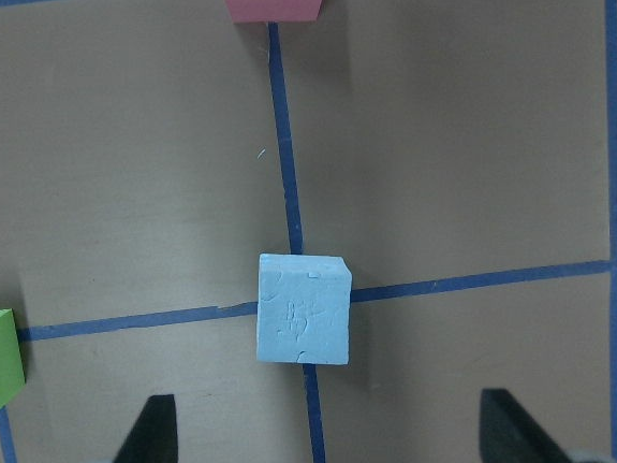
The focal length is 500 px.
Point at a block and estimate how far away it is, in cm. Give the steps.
Position in the image: (303, 308)
Edges: (301, 362), (306, 255)
Size in pixels = √((306 − 301)² + (362 − 255)²) = 107 px
Real size ≈ 7.4 cm
Depth = focal length × real size / size in pixels = 500 × 7.4 / 107 = 34.6 cm
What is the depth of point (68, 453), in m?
0.405
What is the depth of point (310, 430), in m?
0.408
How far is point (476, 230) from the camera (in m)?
0.378
